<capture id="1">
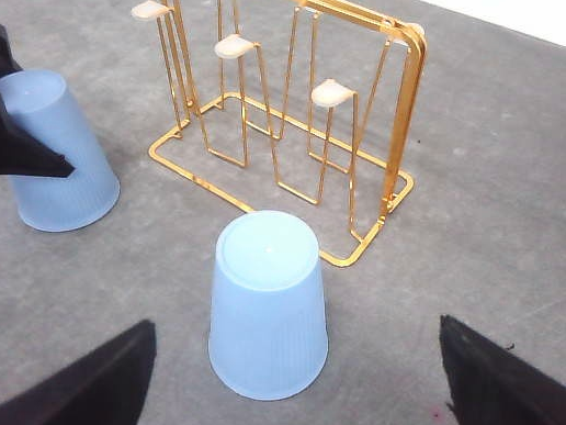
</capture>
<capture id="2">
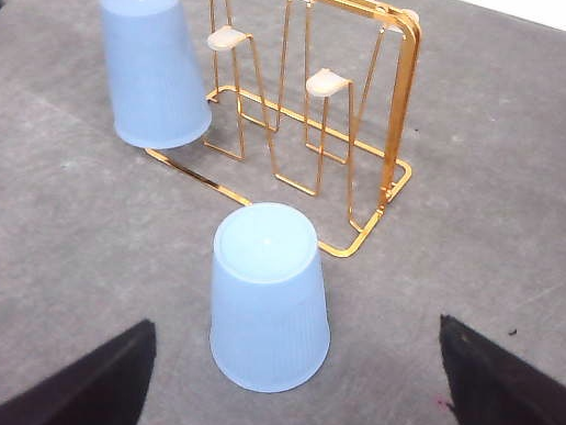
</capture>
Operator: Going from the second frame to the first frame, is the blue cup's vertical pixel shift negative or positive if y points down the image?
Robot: Positive.
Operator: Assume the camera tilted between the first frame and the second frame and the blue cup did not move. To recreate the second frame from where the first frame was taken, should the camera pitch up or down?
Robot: Down.
